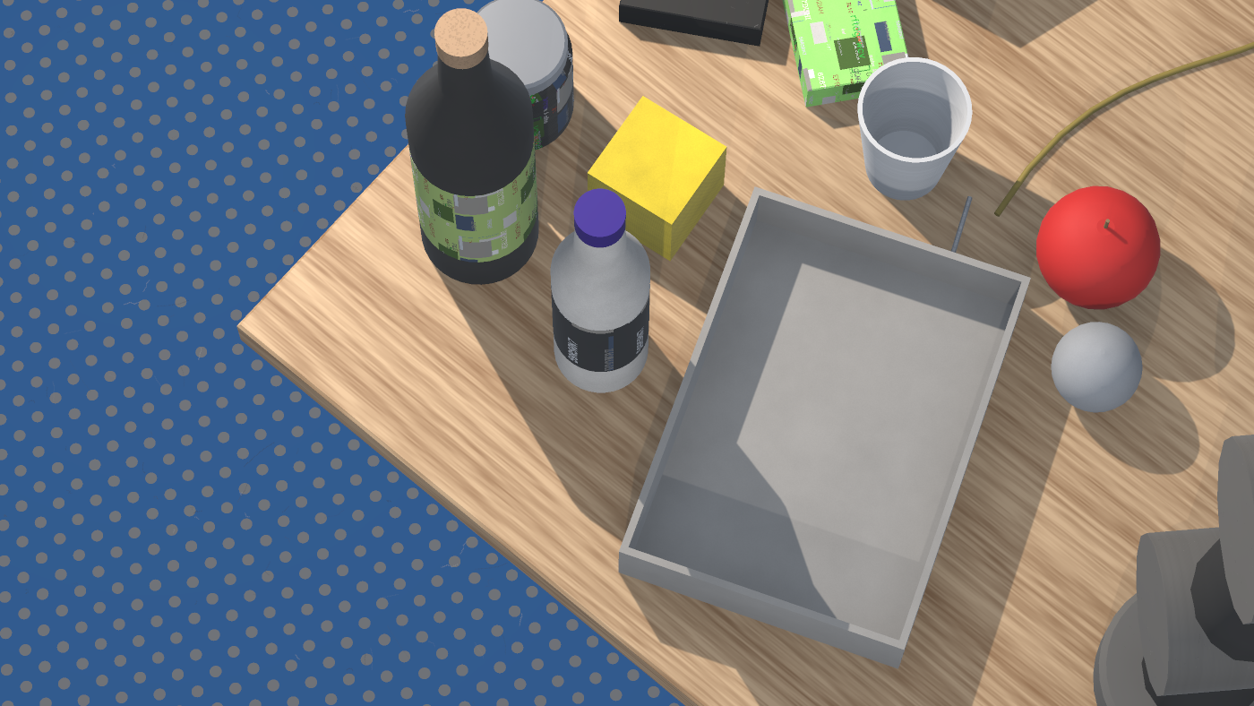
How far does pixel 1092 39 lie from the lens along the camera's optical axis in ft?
7.580

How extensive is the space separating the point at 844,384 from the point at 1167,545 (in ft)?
1.035

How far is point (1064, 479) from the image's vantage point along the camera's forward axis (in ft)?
7.245

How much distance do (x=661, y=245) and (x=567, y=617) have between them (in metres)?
0.851

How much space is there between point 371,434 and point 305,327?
0.084m

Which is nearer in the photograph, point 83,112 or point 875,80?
point 875,80

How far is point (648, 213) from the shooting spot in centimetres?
220.6

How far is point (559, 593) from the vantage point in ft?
7.184

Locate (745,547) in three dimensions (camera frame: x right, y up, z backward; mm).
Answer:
(74, -121, -2189)

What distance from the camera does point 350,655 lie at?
302.4 cm

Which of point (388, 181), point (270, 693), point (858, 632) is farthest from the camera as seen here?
point (270, 693)

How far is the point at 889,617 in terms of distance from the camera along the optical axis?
217.5cm

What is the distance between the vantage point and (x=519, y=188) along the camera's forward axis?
2133mm

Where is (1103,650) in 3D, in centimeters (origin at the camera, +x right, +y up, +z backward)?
(29.0, -18.1, -213.7)

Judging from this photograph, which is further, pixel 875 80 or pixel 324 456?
pixel 324 456

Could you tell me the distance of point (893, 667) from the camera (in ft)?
7.108

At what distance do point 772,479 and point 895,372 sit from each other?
0.107 metres

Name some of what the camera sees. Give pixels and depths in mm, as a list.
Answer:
- cube (660, 175): 2208 mm
